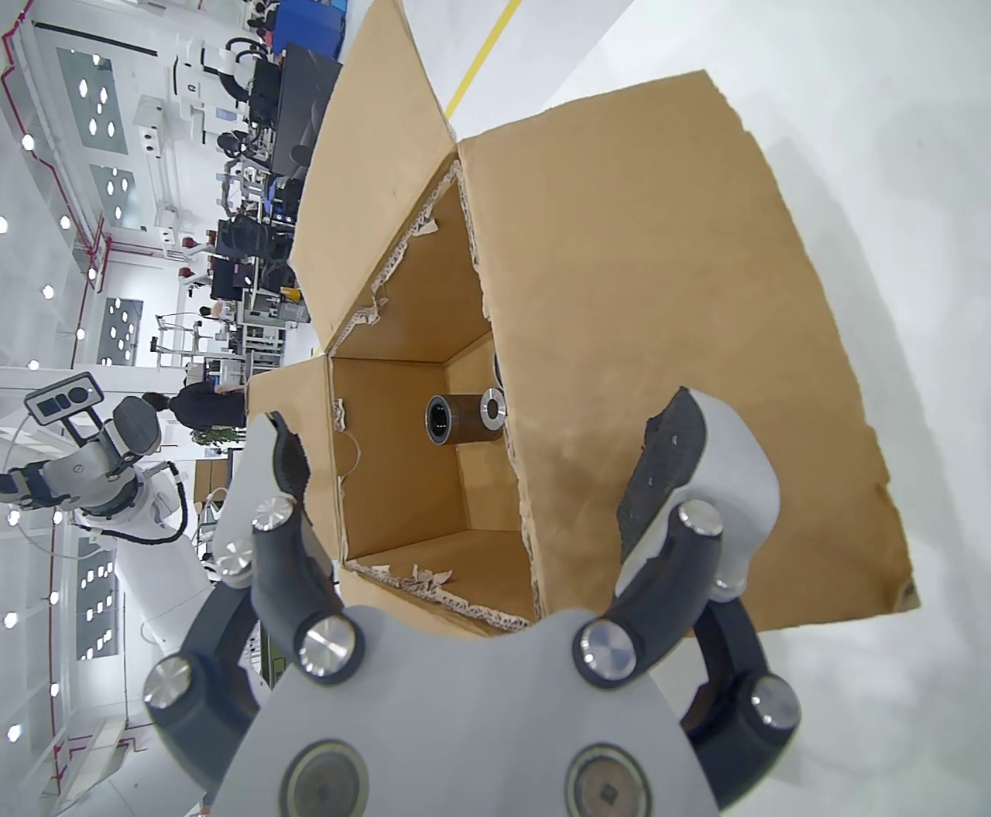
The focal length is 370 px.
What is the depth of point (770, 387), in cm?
13.1
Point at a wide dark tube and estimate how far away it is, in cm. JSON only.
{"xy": [452, 418], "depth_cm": 36.3}
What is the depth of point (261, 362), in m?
5.39
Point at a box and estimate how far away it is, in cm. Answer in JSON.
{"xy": [617, 242], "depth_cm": 15.3}
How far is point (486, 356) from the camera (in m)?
0.43
